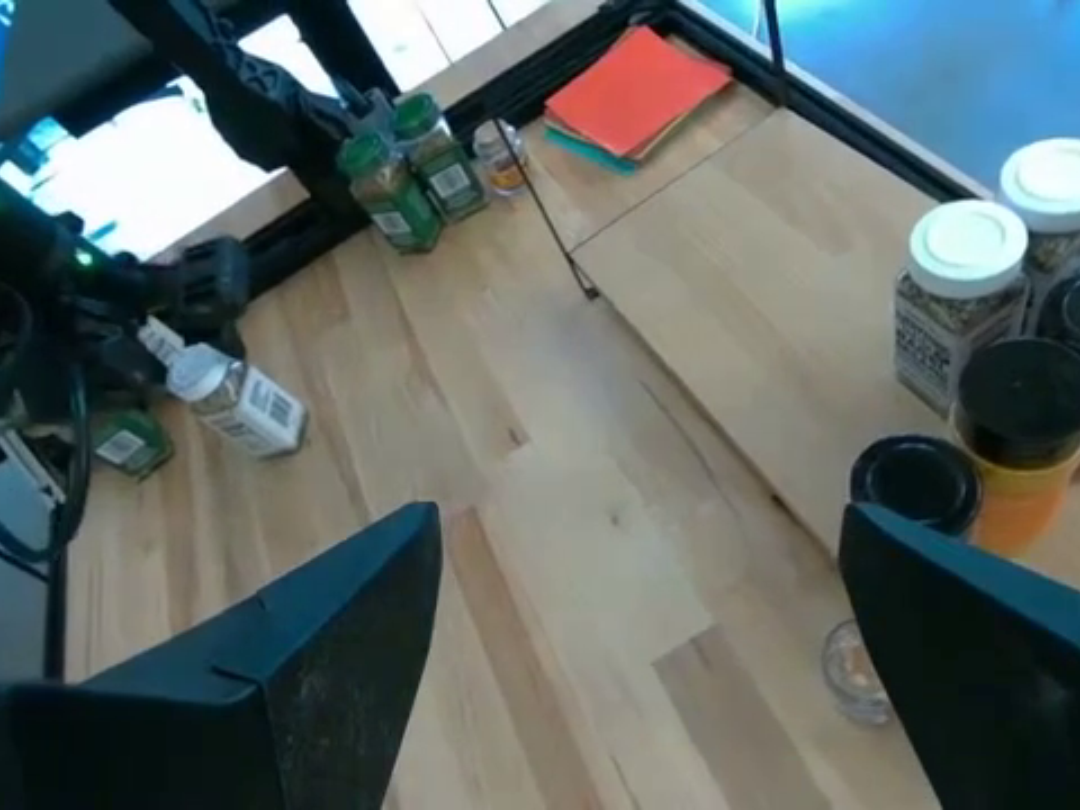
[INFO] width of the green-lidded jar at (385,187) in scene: 2 inches
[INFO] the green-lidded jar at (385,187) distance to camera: 24 inches
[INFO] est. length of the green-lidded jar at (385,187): 4 inches
